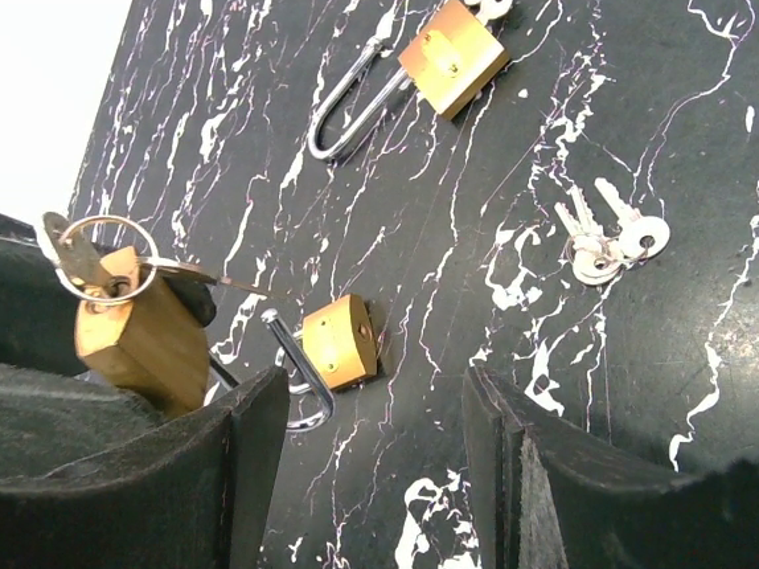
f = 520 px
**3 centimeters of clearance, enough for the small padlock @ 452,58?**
Nope.

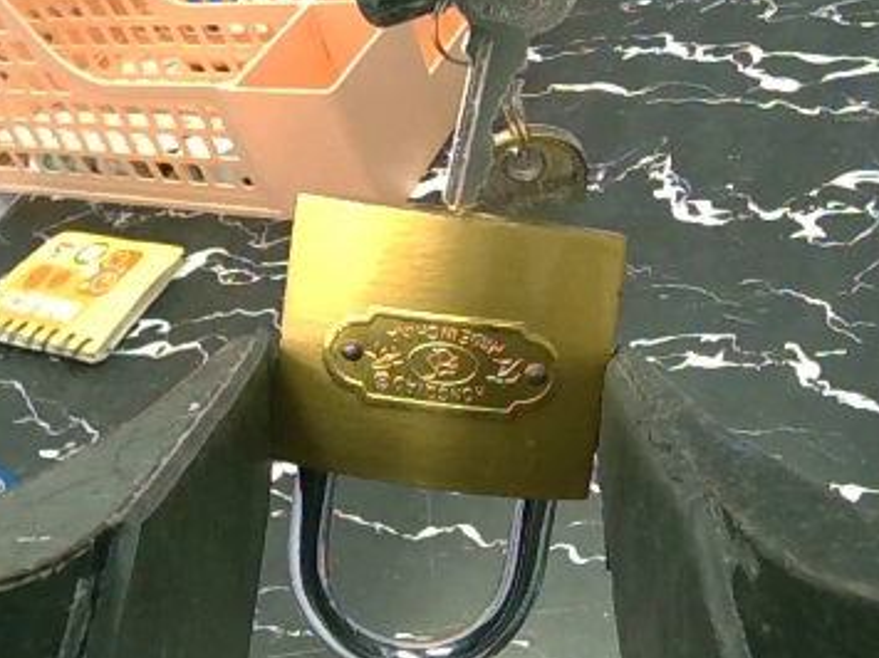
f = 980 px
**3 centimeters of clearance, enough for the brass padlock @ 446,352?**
Nope.

